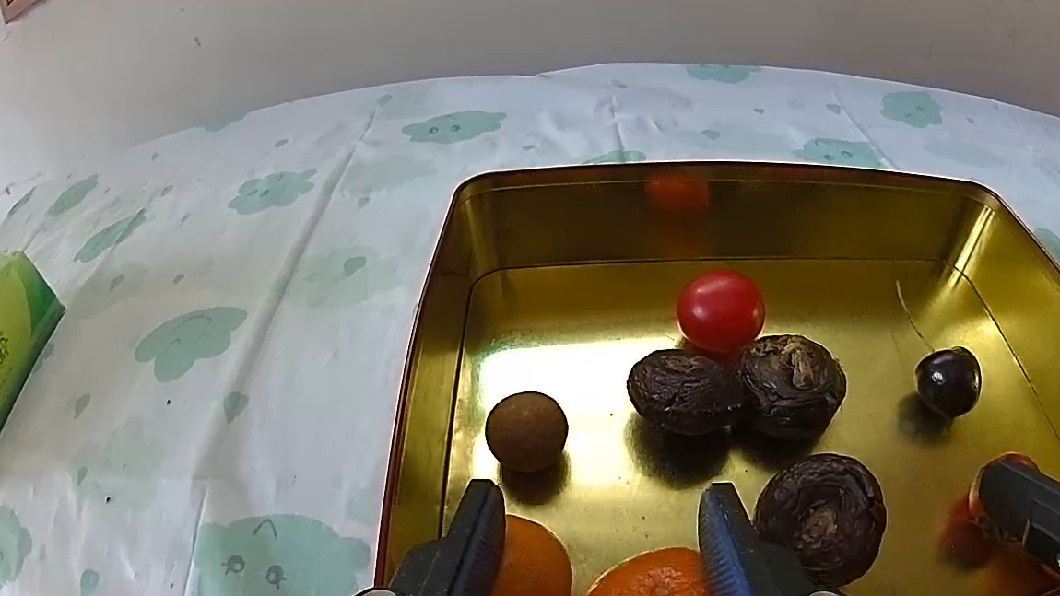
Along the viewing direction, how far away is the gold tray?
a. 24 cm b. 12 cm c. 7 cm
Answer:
a
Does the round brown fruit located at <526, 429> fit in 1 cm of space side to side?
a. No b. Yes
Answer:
a
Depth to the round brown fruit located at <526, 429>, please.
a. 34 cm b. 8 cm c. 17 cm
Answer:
c
